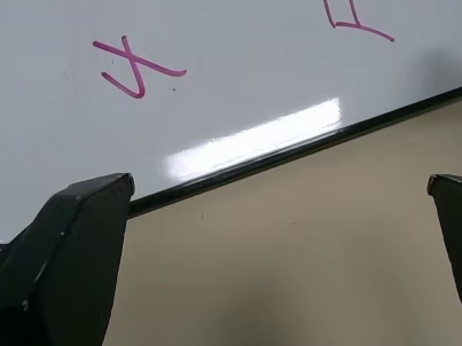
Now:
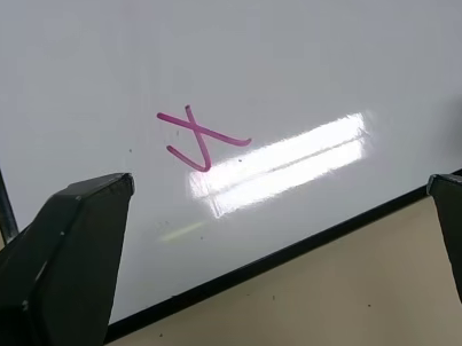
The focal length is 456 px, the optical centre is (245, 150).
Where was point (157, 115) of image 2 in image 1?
[93, 43]
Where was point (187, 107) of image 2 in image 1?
[123, 37]
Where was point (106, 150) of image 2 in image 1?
[39, 73]
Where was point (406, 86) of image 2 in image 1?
[343, 30]
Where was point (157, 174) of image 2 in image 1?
[91, 98]
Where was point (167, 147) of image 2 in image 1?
[102, 73]
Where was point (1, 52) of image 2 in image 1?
out of view
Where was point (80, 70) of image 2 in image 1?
out of view
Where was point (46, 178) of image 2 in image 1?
out of view
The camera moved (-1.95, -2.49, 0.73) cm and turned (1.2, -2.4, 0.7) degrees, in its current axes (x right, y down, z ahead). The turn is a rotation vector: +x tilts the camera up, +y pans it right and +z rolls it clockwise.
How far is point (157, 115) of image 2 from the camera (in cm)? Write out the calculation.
Match in image 1: (93, 43)
Lens distortion: small
With the camera's turn undone = (93, 43) rotated by (-1.2, 2.4, -0.7) degrees = (113, 56)
Disparity in y = 56 − 115 = -59 px
Pixels from centre = 56 − 150 = -94 px
Depth = (focal length × move down − pixels from centre × move ahead) ÷ disparity = (456 × (-2.49) − (-94) × 0.73) ÷ (-59) = (-1135.44 − (-68.62)) ÷ (-59) = -1066.82 ÷ (-59) = 18.1 cm
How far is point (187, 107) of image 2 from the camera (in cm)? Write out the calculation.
Match in image 1: (123, 37)
Lens distortion: small
With the camera's turn undone = (123, 37) rotated by (-1.2, 2.4, -0.7) degrees = (143, 50)
Disparity in y = 50 − 107 = -57 px
Pixels from centre = 50 − 150 = -100 px
Depth = (focal length × move down − pixels from centre × move ahead) ÷ disparity = (456 × (-2.49) − (-100) × 0.73) ÷ (-57) = (-1135.44 − (-73)) ÷ (-57) = -1062.44 ÷ (-57) = 18.6 cm
